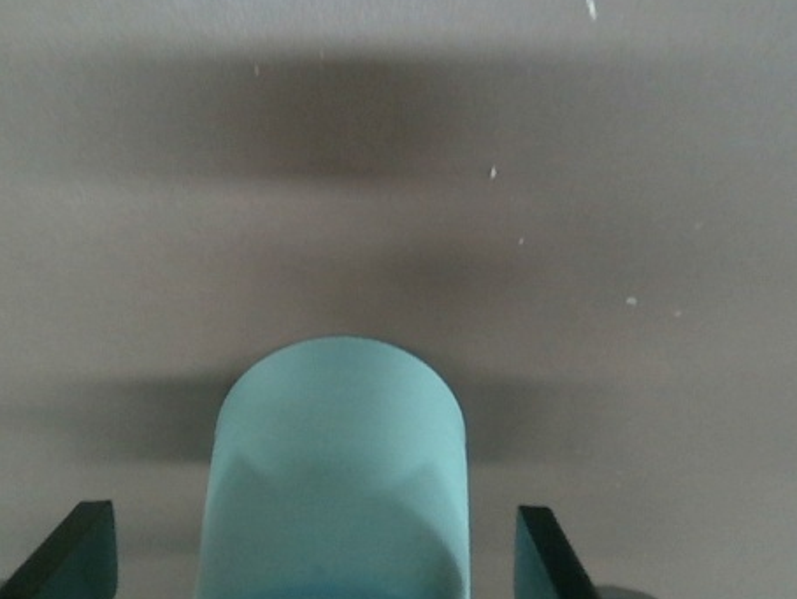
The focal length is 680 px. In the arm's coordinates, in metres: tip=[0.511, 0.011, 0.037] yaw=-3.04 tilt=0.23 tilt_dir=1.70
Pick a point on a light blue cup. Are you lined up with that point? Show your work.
Light blue cup: pixel (334, 580)
Going straight down, the gripper lands at: (329, 428)
Gap right in the picture ≈ 0.004 m
Gap up in the picture ≈ 0.020 m (as if seen from straight overhead; perspective puts the point's pixel below the landing spot)
Picture right, in the arm's axes = (cos(yaw), sin(yaw)) = (cos(-3.04), sin(-3.04)) = (-0.995, -0.101)
Picture up, in the arm's axes = (-sin(yaw), cos(yaw)) = (0.101, -0.995)
Move = gap right × picture right + gap up × picture up = 0.004 × (-0.995, -0.101) + 0.020 × (0.101, -0.995) = (-0.002, -0.020) m
Goal = tip + move = (0.511, 0.011) + (-0.002, -0.020) = (0.509, -0.009) m
Distance to move = √((-0.002)² + (-0.020)²) = 0.02010 m
Lined up (within 0.02 m)? 0.02010 ≥ 0.02, so no
